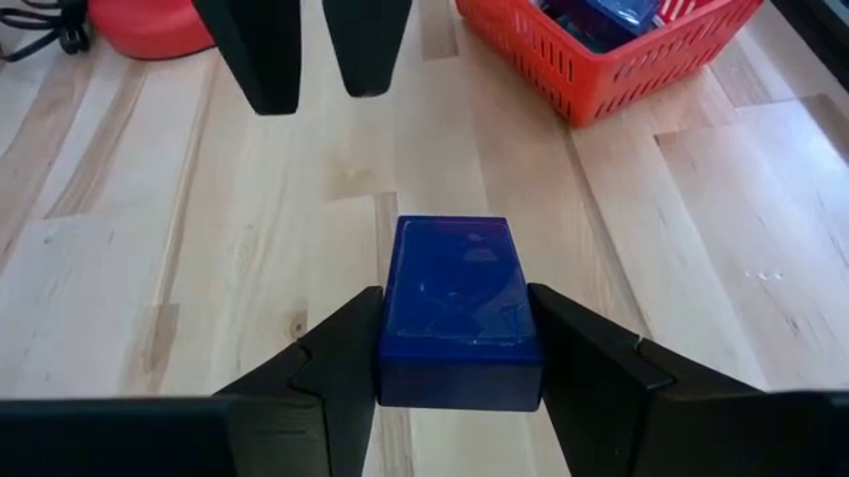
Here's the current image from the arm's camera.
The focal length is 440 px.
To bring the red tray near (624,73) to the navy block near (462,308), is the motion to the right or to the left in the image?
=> Left.
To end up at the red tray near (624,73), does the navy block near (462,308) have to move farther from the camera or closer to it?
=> Farther.
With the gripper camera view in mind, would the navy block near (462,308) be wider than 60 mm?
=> No.
